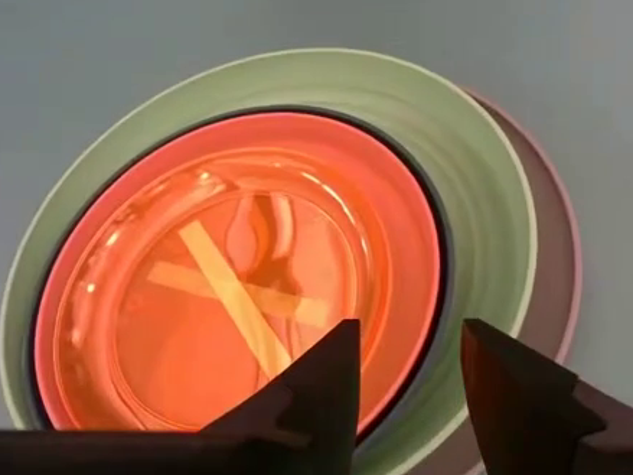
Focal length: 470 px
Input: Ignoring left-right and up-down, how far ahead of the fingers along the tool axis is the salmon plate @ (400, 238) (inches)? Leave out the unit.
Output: 4
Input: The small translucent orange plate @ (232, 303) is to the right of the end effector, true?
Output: Nope
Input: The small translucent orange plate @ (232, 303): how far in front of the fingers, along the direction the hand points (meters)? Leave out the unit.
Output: 0.10
